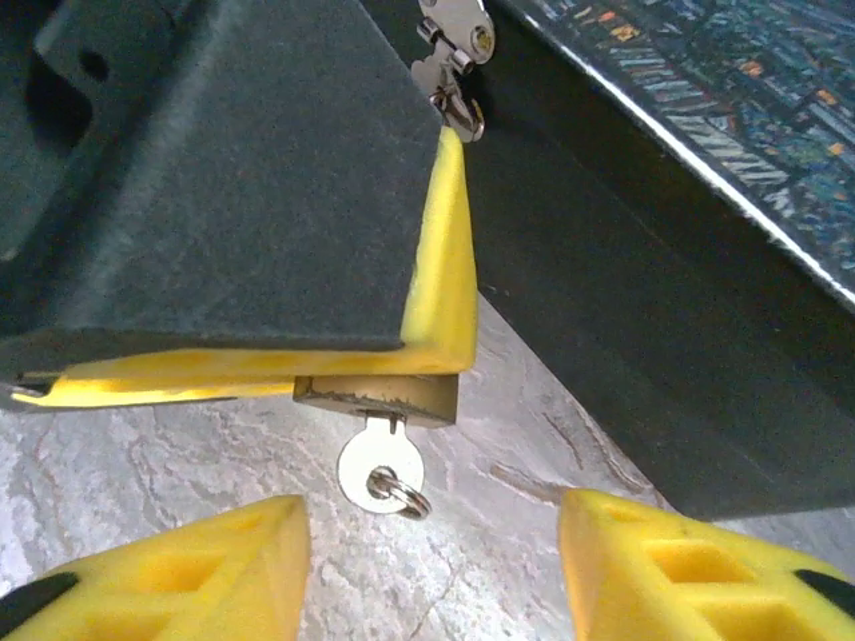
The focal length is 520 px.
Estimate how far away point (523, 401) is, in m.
0.151
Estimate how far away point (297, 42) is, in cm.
5.8
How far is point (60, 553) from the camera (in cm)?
12.2
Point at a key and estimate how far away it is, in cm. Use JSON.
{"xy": [381, 466], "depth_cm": 9.2}
